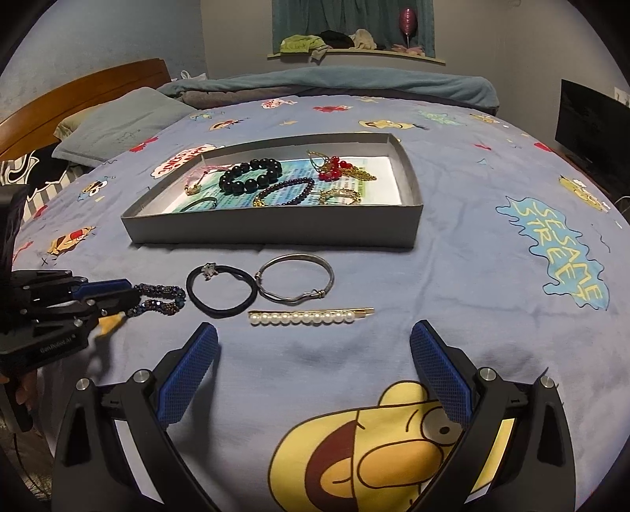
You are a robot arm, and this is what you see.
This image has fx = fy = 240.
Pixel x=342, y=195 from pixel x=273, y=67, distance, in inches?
~90.7 in.
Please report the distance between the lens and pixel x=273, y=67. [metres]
~1.724 m.
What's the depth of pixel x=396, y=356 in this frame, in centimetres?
~10.6 cm.
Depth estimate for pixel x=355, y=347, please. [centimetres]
~11.3 cm.
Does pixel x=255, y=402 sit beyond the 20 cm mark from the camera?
No.
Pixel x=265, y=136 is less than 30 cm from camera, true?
No.
